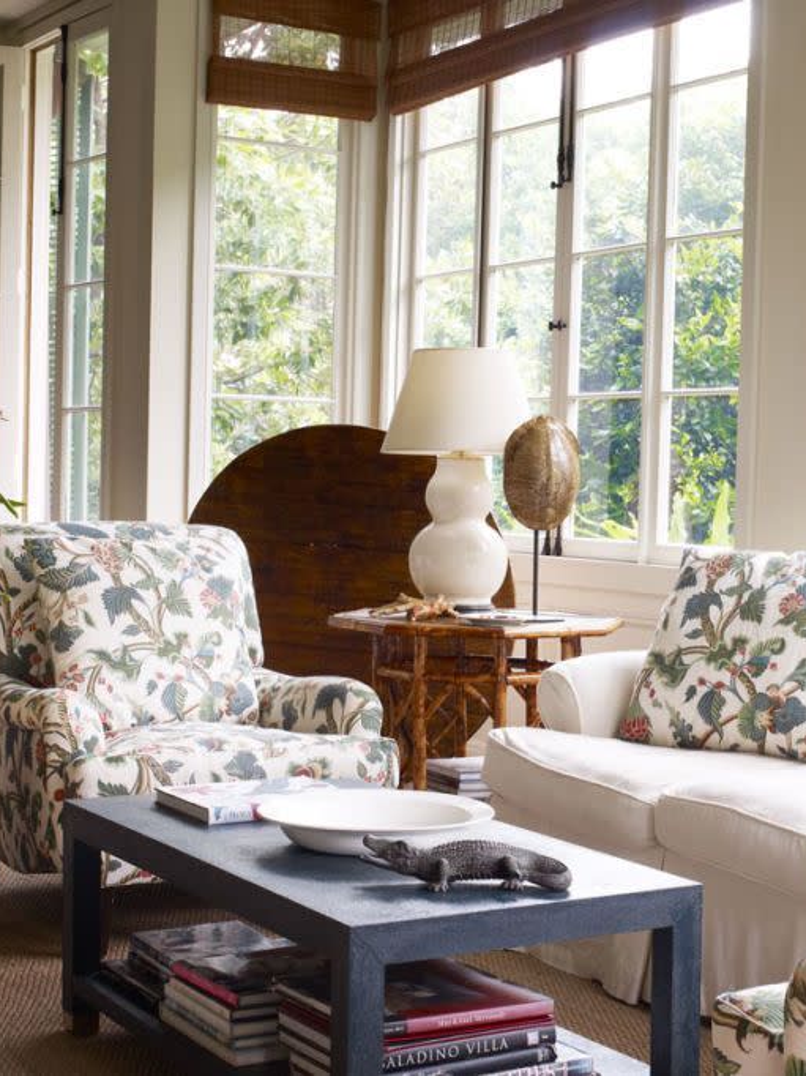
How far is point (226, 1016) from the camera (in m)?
2.59
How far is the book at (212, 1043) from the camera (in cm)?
257.8
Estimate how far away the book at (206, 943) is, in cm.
290.2
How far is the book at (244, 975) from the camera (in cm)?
267.0
